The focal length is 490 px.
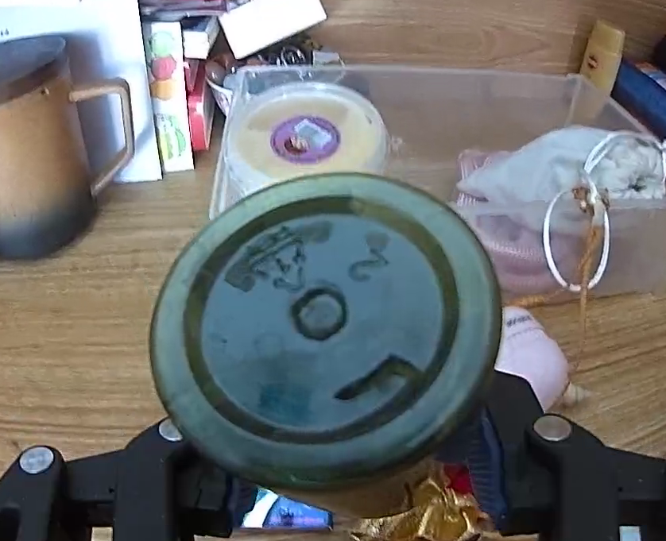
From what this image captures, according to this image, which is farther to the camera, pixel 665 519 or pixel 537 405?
pixel 537 405

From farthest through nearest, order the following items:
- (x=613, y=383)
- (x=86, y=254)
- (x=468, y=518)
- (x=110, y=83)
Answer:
(x=86, y=254)
(x=110, y=83)
(x=613, y=383)
(x=468, y=518)

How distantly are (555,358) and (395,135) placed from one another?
225 millimetres

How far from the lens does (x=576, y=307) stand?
0.254 meters

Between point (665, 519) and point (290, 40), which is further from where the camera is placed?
point (290, 40)

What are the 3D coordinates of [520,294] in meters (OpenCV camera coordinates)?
(0.098, 0.014, 0.245)

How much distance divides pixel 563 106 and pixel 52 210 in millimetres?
363

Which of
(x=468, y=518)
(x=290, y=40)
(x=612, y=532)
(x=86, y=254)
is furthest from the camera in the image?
(x=290, y=40)

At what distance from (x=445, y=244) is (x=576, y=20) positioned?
18.33 inches

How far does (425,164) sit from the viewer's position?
0.353 m

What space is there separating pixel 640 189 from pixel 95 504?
0.833ft

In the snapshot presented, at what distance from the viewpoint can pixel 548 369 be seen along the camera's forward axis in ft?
0.524

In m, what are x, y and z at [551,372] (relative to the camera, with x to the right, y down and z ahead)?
(0.077, 0.038, 0.161)

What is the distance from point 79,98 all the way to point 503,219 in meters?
0.232

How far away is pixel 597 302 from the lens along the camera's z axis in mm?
256

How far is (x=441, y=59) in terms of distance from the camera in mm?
418

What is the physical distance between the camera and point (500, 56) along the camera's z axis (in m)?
0.423

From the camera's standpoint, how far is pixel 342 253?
0.251ft

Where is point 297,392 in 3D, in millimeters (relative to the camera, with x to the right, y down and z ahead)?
(-5, 18, 68)

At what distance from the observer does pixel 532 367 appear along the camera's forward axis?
15.7 cm

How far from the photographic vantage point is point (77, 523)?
0.071 meters

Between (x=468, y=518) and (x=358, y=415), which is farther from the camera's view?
(x=468, y=518)

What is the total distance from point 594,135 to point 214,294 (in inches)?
8.79
